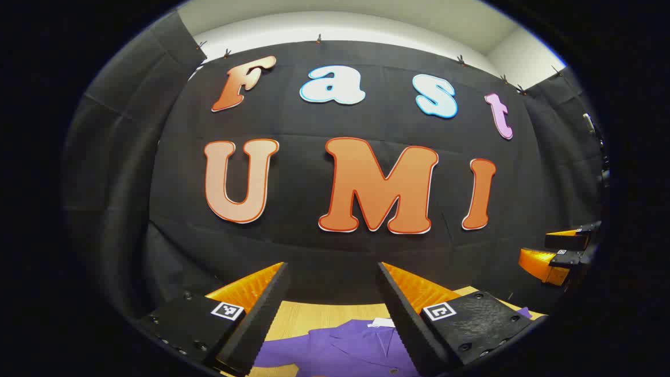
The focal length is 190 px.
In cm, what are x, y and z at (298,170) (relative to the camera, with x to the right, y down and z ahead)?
(-11.9, -6.6, 59.2)

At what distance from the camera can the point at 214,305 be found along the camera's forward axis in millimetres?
61

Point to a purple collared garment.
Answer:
(351, 349)

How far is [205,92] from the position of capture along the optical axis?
63.5 cm

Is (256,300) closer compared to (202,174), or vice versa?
(256,300)

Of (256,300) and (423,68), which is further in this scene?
(423,68)

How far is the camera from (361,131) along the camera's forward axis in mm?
595

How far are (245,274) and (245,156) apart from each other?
53.2 centimetres

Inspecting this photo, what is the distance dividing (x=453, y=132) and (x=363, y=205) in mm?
496

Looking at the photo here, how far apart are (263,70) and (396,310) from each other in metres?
0.96

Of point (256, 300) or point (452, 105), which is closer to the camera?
point (256, 300)

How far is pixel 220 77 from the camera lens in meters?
0.64

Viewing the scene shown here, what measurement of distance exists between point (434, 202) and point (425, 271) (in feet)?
1.03

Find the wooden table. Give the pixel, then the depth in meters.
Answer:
(305,315), 0.532 meters

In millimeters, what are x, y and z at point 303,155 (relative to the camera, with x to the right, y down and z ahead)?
(-104, -125, 592)

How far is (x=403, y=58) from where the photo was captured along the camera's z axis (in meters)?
0.61

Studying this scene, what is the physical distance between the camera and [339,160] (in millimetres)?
577

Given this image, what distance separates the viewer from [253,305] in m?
0.08

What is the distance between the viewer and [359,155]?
57.7cm
